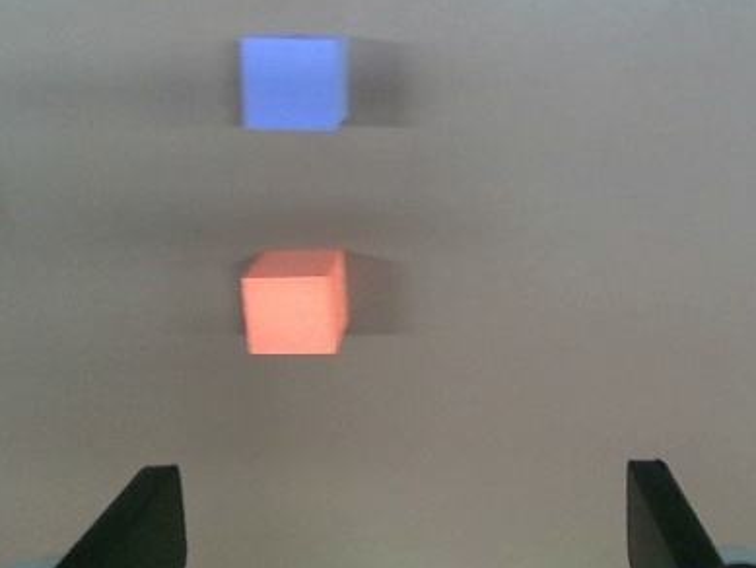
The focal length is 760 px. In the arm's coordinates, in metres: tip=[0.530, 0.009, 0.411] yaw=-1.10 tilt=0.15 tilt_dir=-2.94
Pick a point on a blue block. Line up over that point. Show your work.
Blue block: at (292, 76)
Spot straight below the gripper: (457, 136)
Offset right in the image ≈ -0.105 m
Offset up in the image ≈ 0.051 m
Image right, in the arm's axes = (cos(yaw), sin(yaw)) = (cos(-1.10), sin(-1.10)) = (0.454, -0.891)
Image up, in the arm's axes = (-sin(yaw), cos(yaw)) = (0.891, 0.454)
Move = offset right * image right + offset up * image up = -0.105 * (0.454, -0.891) + 0.051 * (0.891, 0.454) = (-0.002, 0.117) m
New position = tip + move = (0.530, 0.009) + (-0.002, 0.117) = (0.528, 0.126) m
Length of the move = sqrt((-0.002)^2 + 0.117^2) = 0.117 m
Lined up already (within 0.02 m)? 0.117 >= 0.02, so no
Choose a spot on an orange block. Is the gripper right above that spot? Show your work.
Orange block: at (292, 286)
Spot straight below the gripper: (457, 136)
Offset right in the image ≈ -0.117 m
Offset up in the image ≈ -0.097 m
Image right, in the arm's axes = (cos(yaw), sin(yaw)) = (cos(-1.10), sin(-1.10)) = (0.454, -0.891)
Image up, in the arm's axes = (-sin(yaw), cos(yaw)) = (0.891, 0.454)
Move = offset right * image right + offset up * image up = -0.117 * (0.454, -0.891) + (-0.097) * (0.891, 0.454) = (-0.140, 0.060) m
New position = tip + move = (0.530, 0.009) + (-0.140, 0.060) = (0.390, 0.069) m
Length of the move = sqrt((-0.140)^2 + 0.060^2) = 0.152 m
Lined up (within 0.02 m)? 0.152 >= 0.02, so no
